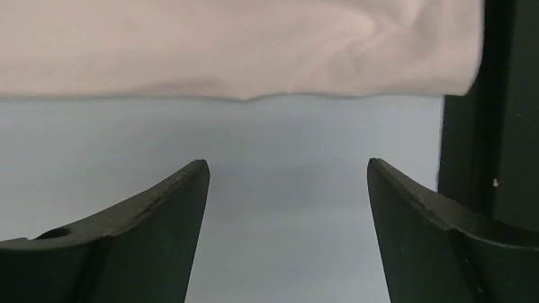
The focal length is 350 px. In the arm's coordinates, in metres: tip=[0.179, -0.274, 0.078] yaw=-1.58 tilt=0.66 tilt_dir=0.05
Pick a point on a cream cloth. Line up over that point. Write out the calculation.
Cream cloth: pixel (240, 4)
Going straight down, the gripper lands at: (292, 131)
Gap right in the image: about -0.028 m
Gap up in the image: about 0.073 m
Image right, in the arm's axes = (cos(yaw), sin(yaw)) = (cos(-1.58), sin(-1.58)) = (-0.009, -1.000)
Image up, in the arm's axes = (-sin(yaw), cos(yaw)) = (1.000, -0.009)
Move = gap right * image right + gap up * image up = -0.028 * (-0.009, -1.000) + 0.073 * (1.000, -0.009) = (0.073, 0.027) m
Target = tip + move = (0.179, -0.274) + (0.073, 0.027) = (0.252, -0.247) m
Length of the move = sqrt(0.073^2 + 0.027^2) = 0.078 m
Already lined up (within 0.02 m)? 0.078 >= 0.02, so no
